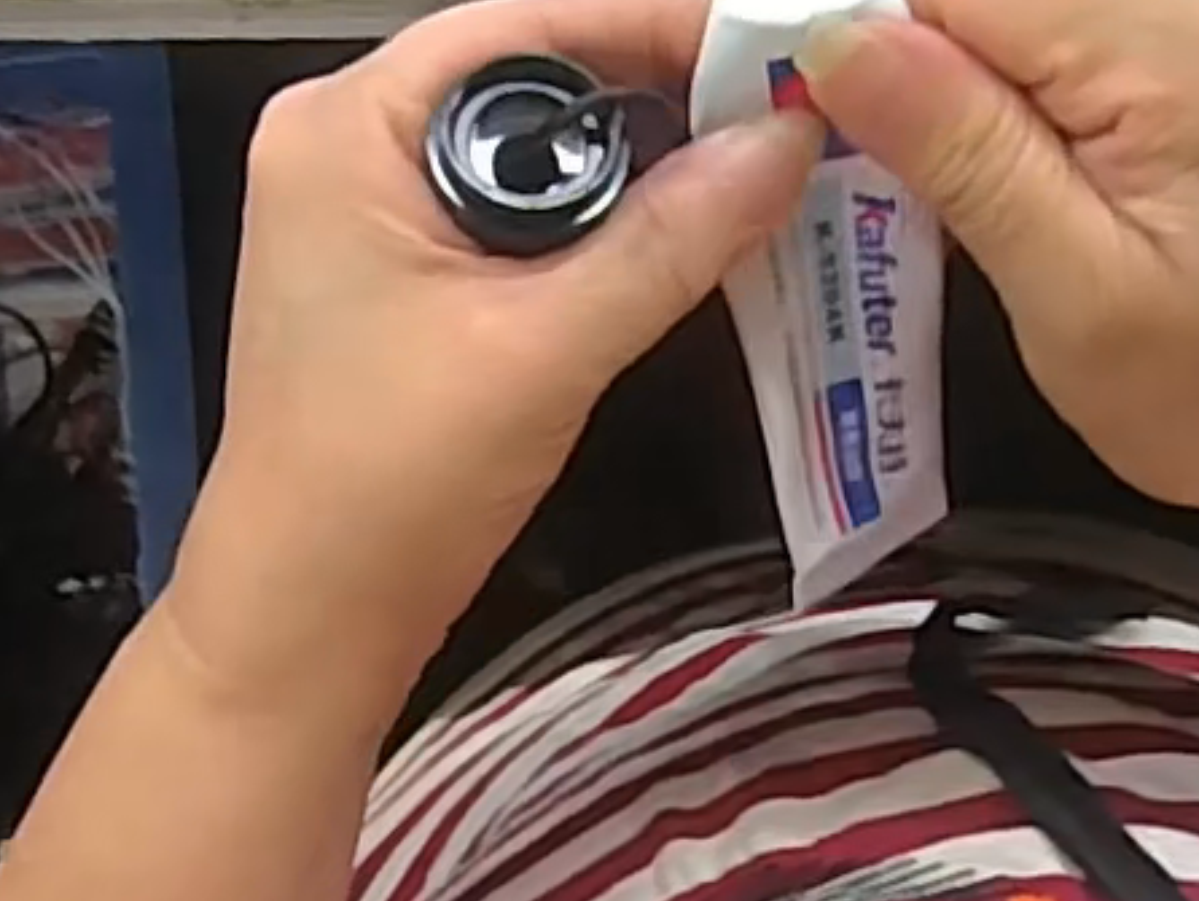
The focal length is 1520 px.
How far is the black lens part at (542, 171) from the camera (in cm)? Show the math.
Edges: (423, 158), (634, 158)
Actual span ~ 3.1 cm
Span in pixels = 634 - 423 = 211 px
Depth = focal length * actual span / span in pixels = 1520 * 3.1 / 211 = 22.3 cm
